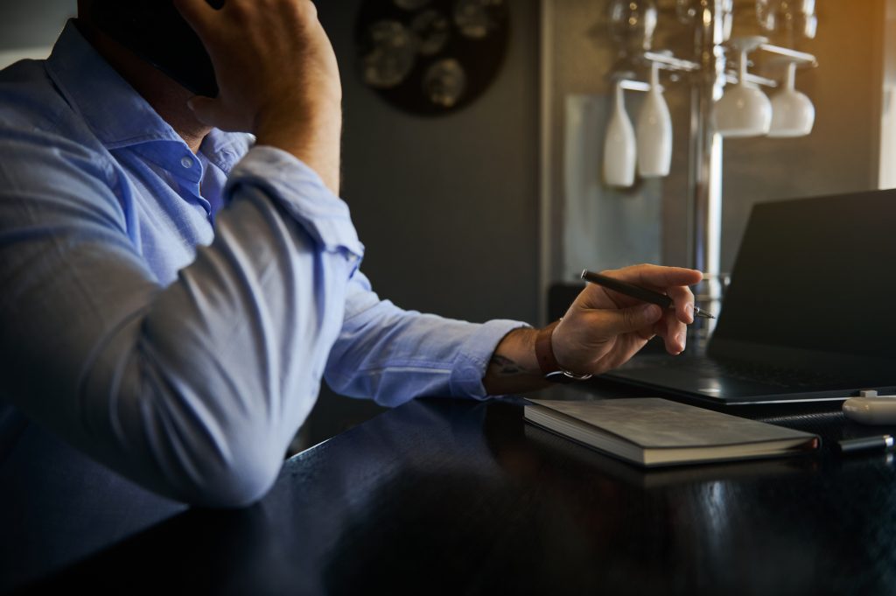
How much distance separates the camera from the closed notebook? The camera sees the closed notebook at a depth of 82.3 cm.
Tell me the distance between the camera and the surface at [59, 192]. The distance between the lens and the surface at [59, 192] is 77.3 cm.
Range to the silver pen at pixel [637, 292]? The silver pen at pixel [637, 292] is at a depth of 92.5 cm.
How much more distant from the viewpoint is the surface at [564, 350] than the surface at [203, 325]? Measured from the camera, the surface at [564, 350] sits behind the surface at [203, 325] by 31.0 cm.
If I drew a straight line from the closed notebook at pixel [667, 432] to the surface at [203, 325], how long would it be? The segment joining the closed notebook at pixel [667, 432] and the surface at [203, 325] has a length of 35.1 cm.
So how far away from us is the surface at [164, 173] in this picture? The estimated depth of the surface at [164, 173] from the camera is 98.0 cm.
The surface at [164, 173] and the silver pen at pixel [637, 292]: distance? Measured in 3D, the distance from the surface at [164, 173] to the silver pen at pixel [637, 292] is 43.0 cm.
